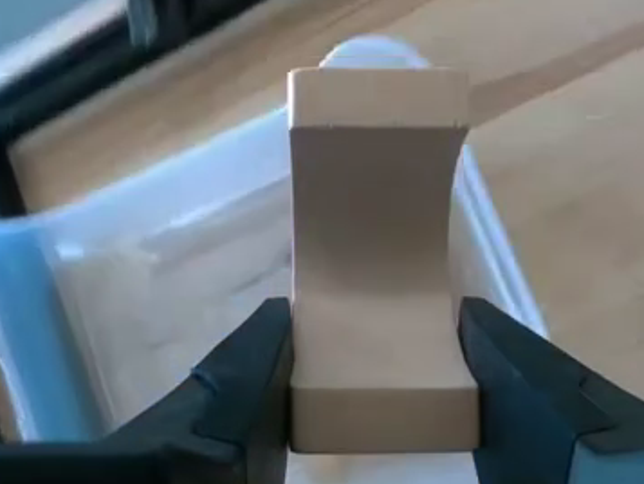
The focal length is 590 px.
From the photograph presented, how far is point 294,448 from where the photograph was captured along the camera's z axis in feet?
0.29

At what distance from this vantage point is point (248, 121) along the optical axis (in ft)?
0.88

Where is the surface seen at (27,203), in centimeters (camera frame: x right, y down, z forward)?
(-14.8, -2.0, 29.3)

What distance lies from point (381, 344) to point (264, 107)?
18.9cm

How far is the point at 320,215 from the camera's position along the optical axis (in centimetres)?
10.3

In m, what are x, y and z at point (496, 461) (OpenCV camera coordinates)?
(0.024, 0.030, 0.082)

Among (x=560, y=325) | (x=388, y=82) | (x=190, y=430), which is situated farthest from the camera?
(x=560, y=325)

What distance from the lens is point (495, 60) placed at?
9.53 inches

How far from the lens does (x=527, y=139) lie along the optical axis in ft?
0.78

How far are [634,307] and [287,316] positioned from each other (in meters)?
0.18

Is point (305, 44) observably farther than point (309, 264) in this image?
Yes

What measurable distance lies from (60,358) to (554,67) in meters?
0.26

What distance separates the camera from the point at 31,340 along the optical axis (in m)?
0.27

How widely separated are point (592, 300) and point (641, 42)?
0.343 ft

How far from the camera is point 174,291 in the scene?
27.2 centimetres

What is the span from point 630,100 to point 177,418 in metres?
0.23

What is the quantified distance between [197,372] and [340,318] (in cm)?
3.3

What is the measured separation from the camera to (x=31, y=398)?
0.857 ft

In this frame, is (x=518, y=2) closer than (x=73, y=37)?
Yes

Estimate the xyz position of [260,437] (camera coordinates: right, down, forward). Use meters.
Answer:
(-0.008, 0.025, 0.075)

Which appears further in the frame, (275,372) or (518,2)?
(518,2)

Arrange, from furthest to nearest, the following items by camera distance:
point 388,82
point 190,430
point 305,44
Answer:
point 305,44
point 388,82
point 190,430

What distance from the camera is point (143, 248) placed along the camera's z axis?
276 mm
